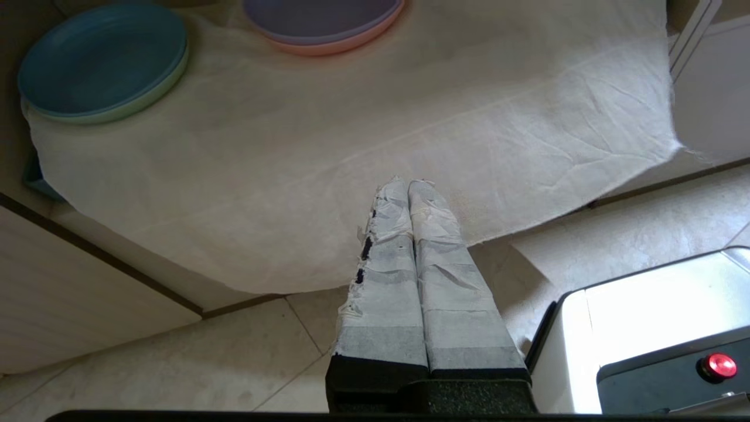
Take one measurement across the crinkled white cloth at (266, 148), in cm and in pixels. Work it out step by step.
Real size ≈ 74.7 cm
Opposite edges: (39, 154), (675, 138)
Size in pixels = √((675 - 39)² + (154 - 138)²) = 636 px
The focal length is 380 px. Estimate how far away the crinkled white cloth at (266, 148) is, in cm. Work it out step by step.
Distance from the camera = focal length · real size / size in pixels = 380 · 74.7 / 636 = 44.6 cm
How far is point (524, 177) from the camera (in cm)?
48.1
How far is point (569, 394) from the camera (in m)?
0.416
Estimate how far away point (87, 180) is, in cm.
42.2
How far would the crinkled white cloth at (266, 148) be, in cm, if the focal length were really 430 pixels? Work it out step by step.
Distance from the camera = focal length · real size / size in pixels = 430 · 74.7 / 636 = 50.5 cm
